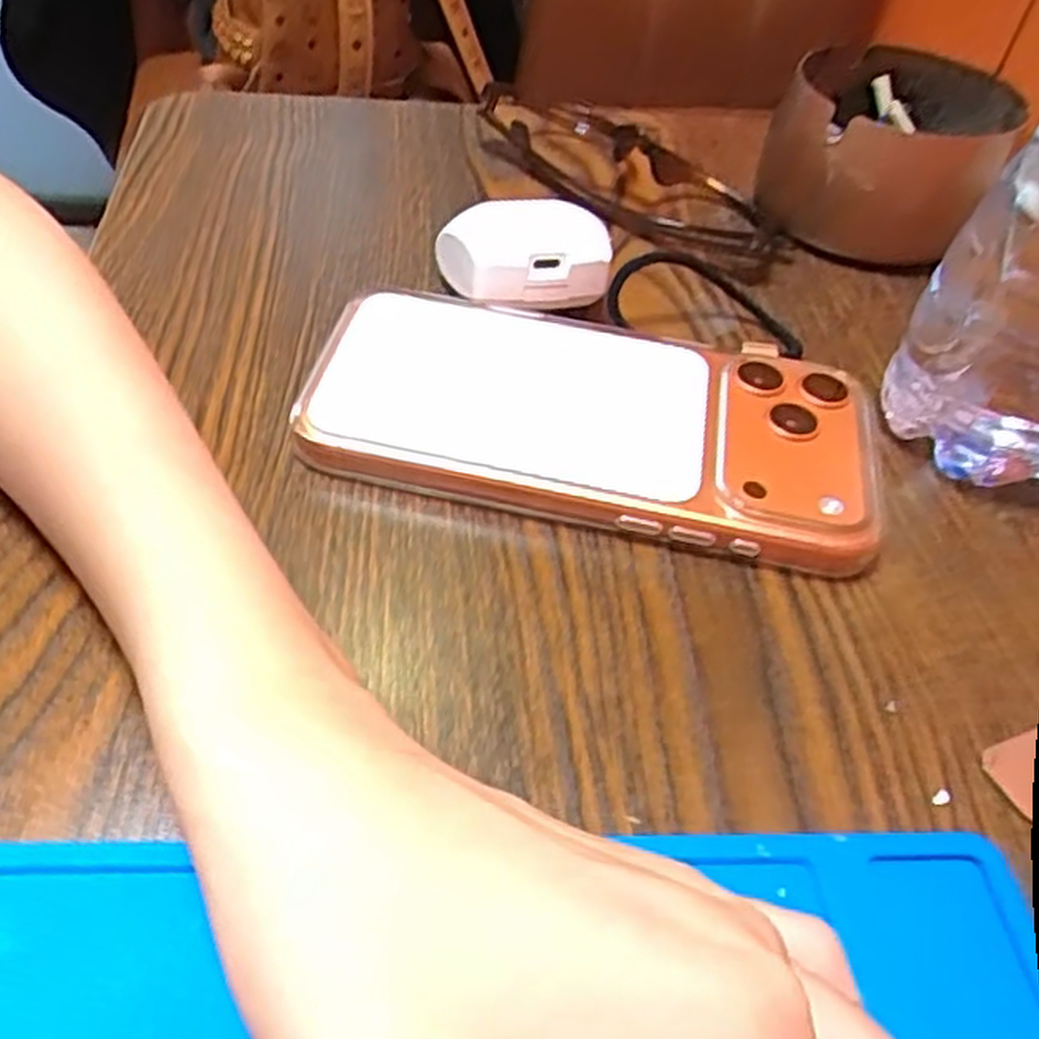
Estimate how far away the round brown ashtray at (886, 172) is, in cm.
37.1
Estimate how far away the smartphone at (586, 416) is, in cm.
28.0
